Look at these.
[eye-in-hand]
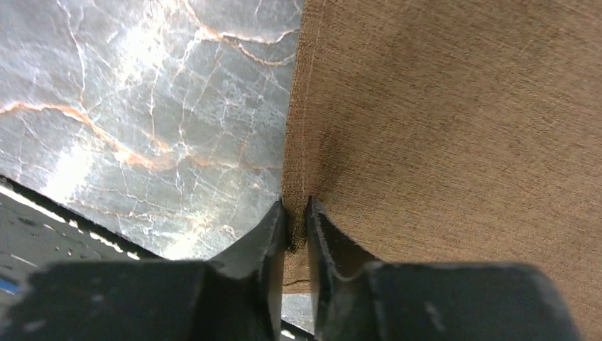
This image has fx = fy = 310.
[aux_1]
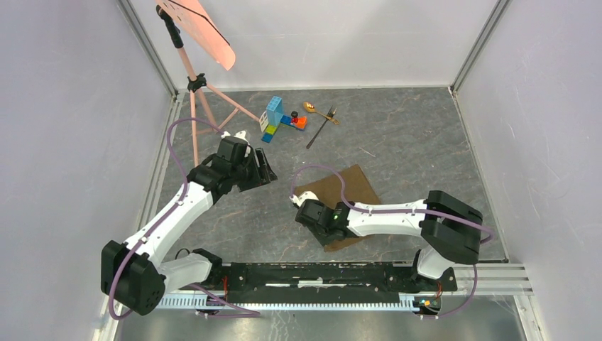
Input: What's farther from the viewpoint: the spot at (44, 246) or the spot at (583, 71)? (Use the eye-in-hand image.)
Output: spot at (44, 246)
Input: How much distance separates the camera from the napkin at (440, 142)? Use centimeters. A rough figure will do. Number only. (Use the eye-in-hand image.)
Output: 14
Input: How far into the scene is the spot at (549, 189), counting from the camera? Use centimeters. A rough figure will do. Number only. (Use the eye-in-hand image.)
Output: 15
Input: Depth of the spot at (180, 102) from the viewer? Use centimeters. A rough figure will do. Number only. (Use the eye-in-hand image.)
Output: 13
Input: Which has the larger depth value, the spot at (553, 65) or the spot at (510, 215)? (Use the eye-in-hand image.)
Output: spot at (510, 215)
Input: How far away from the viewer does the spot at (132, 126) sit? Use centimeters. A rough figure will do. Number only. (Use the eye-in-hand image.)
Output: 13
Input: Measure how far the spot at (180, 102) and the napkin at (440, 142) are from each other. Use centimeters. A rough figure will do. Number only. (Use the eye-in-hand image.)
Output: 11
